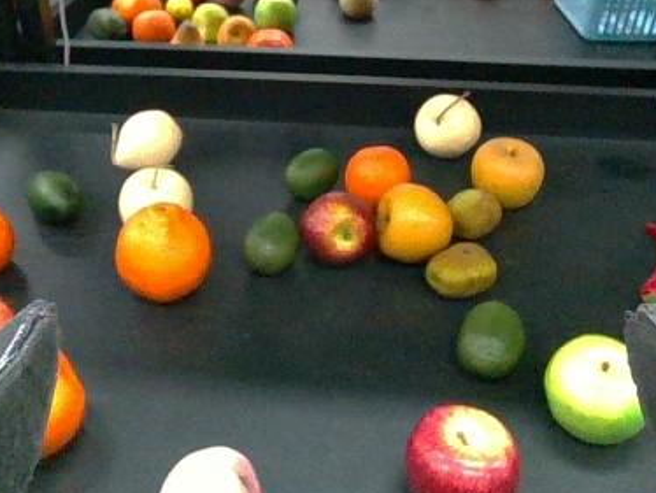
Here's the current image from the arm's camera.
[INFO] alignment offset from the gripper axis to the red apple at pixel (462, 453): 4.7 inches right and 13.8 inches down.
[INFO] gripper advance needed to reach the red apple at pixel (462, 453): 10.0 inches.
